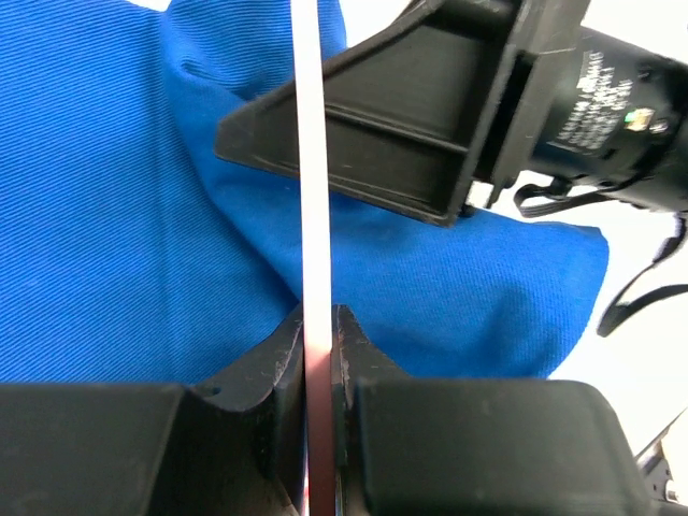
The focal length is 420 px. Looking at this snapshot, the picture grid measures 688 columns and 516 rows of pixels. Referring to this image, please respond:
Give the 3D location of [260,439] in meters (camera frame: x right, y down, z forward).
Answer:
(-0.011, 0.025, 0.060)

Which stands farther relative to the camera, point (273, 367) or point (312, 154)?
point (312, 154)

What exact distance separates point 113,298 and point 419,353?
0.13 meters

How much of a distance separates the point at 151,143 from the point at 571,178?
184mm

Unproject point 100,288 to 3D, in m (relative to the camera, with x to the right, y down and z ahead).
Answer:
(-0.098, 0.010, 0.171)

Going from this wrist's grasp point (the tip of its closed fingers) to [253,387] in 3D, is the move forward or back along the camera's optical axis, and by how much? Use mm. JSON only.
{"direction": "back", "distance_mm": 73}

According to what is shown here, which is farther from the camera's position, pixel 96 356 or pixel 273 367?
pixel 96 356

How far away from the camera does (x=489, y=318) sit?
0.523 feet

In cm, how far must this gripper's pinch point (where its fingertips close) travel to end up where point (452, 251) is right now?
5.5

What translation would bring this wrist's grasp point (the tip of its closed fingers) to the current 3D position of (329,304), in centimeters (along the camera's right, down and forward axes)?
(0.3, -0.7, -4.1)

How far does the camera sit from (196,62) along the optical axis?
0.602ft

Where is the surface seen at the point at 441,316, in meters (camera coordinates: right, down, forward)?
(0.039, 0.020, 0.162)

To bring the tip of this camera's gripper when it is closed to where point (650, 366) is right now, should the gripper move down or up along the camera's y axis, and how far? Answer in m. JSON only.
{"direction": "down", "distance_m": 0.106}

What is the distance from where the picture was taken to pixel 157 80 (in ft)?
0.65

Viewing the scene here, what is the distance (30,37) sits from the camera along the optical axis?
0.572ft

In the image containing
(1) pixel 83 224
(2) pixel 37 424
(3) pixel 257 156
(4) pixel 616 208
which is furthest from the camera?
(4) pixel 616 208

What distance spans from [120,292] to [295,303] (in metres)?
0.08

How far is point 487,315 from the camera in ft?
0.52

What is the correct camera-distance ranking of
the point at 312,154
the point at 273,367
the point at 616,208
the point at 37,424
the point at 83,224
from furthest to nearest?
1. the point at 616,208
2. the point at 83,224
3. the point at 312,154
4. the point at 273,367
5. the point at 37,424

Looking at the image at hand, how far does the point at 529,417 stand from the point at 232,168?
0.584 ft

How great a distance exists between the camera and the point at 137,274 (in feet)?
0.59

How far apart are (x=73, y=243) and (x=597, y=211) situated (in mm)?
540

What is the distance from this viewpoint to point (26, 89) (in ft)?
0.56

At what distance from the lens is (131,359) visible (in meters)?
0.17

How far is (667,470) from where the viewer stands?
1.546 ft

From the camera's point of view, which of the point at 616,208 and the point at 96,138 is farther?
the point at 616,208

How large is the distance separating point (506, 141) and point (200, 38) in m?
0.14
